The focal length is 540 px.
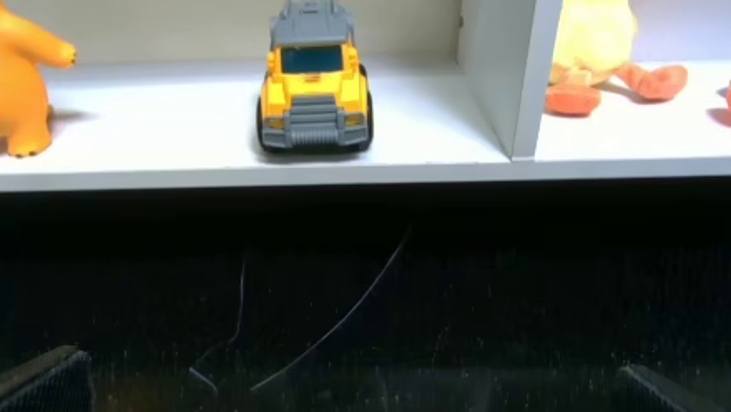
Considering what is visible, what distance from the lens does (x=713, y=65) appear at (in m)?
0.412

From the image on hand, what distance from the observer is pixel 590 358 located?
0.300m

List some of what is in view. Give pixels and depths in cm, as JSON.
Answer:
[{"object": "yellow plush duck", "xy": [598, 17], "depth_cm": 34.5}, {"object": "yellow-and-grey toy truck", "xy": [311, 75], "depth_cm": 27.9}]

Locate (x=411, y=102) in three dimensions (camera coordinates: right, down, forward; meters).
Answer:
(0.030, -0.070, 0.370)

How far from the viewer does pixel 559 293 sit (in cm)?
34.6

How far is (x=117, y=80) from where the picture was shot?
0.415m

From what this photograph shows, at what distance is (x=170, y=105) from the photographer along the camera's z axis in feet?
1.210

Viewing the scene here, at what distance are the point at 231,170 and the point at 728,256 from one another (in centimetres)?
33.0

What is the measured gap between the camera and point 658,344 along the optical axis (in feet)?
1.014

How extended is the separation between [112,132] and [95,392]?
6.36 inches

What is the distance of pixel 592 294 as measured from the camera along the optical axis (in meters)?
0.345

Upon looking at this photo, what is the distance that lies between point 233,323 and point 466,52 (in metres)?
0.257

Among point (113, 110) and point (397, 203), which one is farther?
point (397, 203)

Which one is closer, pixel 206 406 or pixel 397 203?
pixel 206 406

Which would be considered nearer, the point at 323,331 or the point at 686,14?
the point at 323,331

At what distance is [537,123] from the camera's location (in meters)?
0.292

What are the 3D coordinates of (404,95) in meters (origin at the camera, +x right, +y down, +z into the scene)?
(0.026, -0.076, 0.379)

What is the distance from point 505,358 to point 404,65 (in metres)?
0.239
